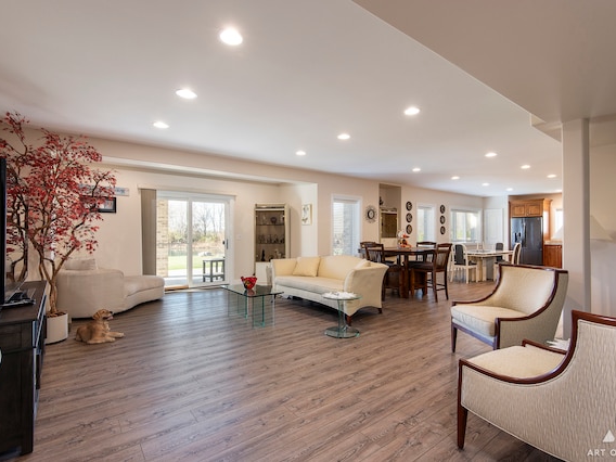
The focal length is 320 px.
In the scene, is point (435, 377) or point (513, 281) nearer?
point (435, 377)

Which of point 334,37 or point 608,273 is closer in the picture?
point 334,37

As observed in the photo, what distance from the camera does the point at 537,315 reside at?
2.72m

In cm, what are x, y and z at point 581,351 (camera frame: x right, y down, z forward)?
(113, 50, 127)

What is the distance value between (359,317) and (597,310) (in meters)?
3.10

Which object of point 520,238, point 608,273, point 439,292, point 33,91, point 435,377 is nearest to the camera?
point 435,377

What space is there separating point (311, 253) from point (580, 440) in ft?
20.1

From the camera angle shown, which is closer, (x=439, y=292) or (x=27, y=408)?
(x=27, y=408)

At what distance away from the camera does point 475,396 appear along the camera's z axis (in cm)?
175

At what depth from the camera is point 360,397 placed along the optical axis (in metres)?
2.39

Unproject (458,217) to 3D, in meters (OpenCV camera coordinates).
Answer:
(5.45, -0.49, 11.31)

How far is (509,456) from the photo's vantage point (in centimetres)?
175

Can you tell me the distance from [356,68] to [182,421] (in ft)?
9.50

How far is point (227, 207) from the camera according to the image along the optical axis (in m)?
7.29

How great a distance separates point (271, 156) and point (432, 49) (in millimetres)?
4126

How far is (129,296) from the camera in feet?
16.5

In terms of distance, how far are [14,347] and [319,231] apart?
18.7ft

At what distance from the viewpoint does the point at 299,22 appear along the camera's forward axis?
2.02 metres

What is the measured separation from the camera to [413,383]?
260cm

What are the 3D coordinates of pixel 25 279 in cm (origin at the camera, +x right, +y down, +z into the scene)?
(-350, 60, 407)

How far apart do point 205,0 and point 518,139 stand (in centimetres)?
445

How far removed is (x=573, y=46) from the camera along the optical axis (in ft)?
6.01

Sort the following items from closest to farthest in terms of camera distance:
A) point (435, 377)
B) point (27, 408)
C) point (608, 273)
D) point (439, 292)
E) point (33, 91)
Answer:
1. point (27, 408)
2. point (435, 377)
3. point (33, 91)
4. point (608, 273)
5. point (439, 292)
